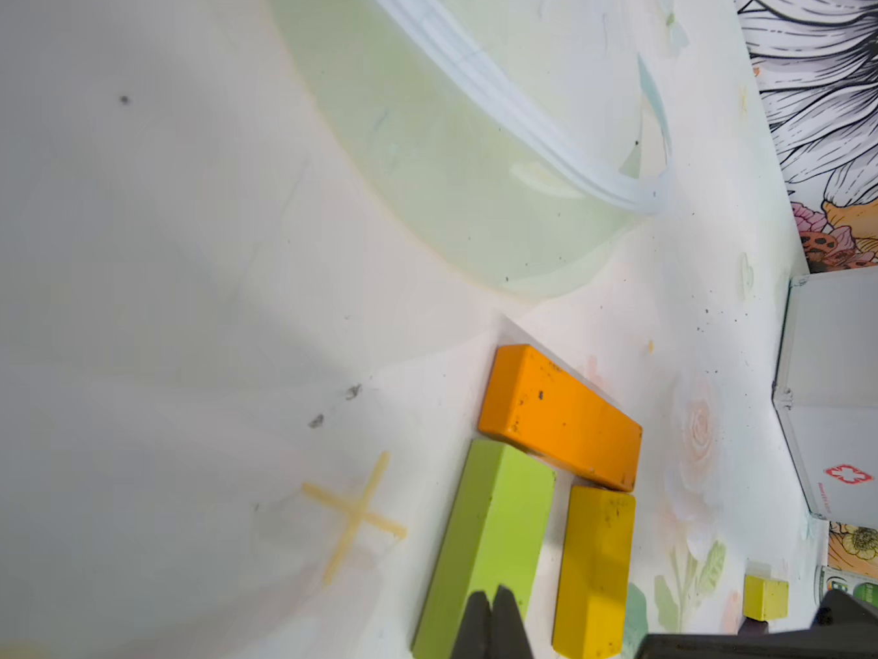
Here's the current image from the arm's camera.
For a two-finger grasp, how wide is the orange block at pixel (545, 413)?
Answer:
2.9 cm
